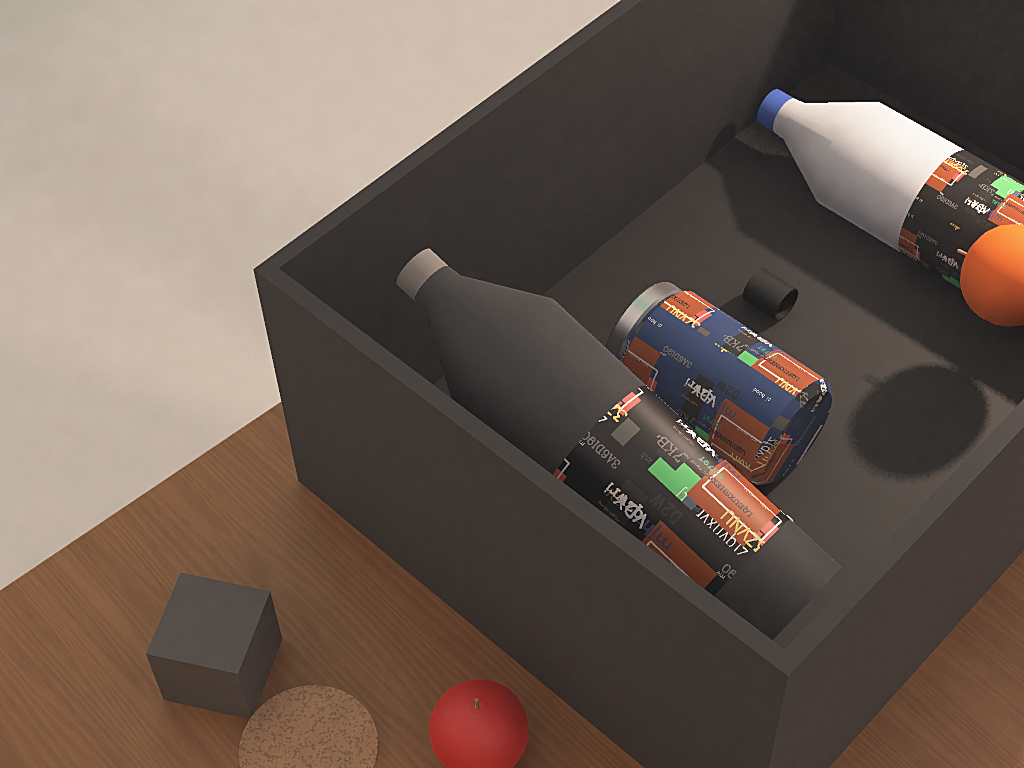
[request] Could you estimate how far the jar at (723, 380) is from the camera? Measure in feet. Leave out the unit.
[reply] 3.7
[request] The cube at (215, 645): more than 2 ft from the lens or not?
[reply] Yes.
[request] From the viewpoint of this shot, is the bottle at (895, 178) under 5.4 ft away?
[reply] Yes.
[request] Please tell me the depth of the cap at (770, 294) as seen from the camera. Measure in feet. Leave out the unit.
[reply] 4.1
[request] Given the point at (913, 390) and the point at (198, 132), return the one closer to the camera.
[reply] point at (913, 390)
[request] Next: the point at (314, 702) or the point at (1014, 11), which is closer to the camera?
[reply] point at (314, 702)
